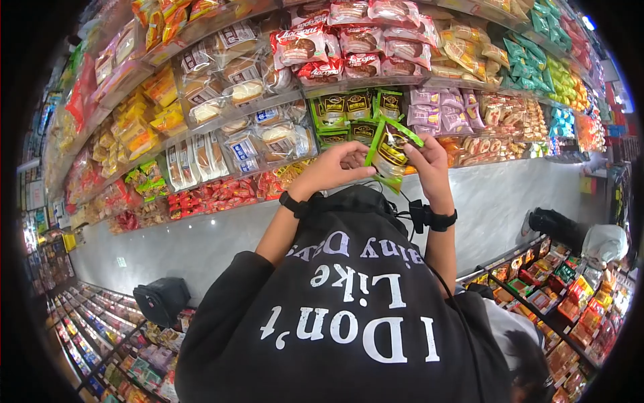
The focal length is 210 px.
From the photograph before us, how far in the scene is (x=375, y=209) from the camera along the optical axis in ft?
1.86

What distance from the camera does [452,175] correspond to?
1.48 m

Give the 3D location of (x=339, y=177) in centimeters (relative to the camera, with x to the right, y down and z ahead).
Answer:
(1.7, -5.0, 36.9)

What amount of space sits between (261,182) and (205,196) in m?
0.27

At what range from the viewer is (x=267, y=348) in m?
0.16

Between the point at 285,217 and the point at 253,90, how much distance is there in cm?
28.3

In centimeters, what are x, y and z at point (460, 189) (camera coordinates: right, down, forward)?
(104.0, -12.6, 141.2)

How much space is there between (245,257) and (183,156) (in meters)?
0.53

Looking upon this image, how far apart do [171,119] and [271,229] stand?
0.41m

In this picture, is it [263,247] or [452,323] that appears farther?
[263,247]

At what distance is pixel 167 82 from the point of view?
1.148 ft

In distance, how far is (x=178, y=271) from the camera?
1.66m

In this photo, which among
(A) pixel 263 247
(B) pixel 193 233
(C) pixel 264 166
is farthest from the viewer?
(B) pixel 193 233

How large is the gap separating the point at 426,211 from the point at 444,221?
0.04 m

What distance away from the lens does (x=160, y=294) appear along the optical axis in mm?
1314

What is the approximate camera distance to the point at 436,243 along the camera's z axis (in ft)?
1.23

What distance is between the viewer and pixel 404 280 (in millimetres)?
244

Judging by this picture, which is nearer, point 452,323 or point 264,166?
point 452,323

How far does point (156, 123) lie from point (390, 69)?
61.6 centimetres

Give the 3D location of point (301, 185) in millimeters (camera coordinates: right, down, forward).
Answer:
(-51, -37, 372)

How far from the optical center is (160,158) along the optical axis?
0.58m

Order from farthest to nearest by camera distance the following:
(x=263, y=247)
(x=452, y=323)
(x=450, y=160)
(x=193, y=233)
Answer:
(x=193, y=233)
(x=450, y=160)
(x=263, y=247)
(x=452, y=323)
